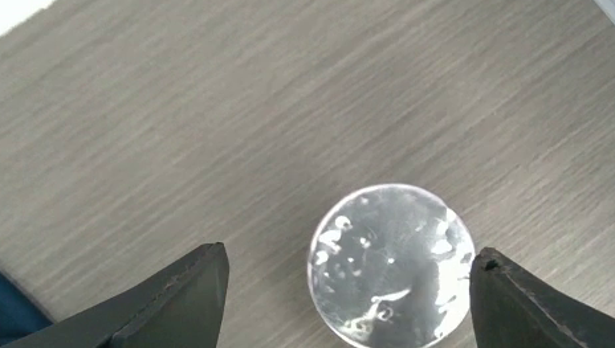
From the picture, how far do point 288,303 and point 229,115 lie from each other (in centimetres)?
12.1

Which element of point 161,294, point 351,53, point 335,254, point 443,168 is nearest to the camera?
point 161,294

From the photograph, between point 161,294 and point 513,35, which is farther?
point 513,35

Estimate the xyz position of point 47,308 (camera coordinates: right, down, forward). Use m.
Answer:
(-0.155, 0.081, 0.352)

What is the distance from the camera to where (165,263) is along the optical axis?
349 mm

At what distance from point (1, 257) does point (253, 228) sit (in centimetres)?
15.6

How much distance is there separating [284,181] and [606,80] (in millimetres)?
206

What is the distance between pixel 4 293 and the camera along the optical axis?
345 mm

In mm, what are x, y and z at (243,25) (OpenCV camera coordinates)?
(-40, -94, 373)

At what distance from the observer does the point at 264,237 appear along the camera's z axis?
34.4 cm

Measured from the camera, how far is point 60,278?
1.165 feet

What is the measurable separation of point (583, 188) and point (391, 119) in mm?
121

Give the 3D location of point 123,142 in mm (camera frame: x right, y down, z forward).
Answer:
(-113, -19, 368)

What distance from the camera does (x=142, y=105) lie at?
0.37m

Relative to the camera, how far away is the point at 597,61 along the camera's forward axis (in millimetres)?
340

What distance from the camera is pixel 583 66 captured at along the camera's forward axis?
1.116ft

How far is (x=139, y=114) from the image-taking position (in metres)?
0.37

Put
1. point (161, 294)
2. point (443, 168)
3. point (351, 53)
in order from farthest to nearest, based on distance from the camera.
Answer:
1. point (351, 53)
2. point (443, 168)
3. point (161, 294)

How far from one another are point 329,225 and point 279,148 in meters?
0.17

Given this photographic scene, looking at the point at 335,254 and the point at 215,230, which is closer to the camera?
the point at 335,254

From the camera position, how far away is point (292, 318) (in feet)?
1.09
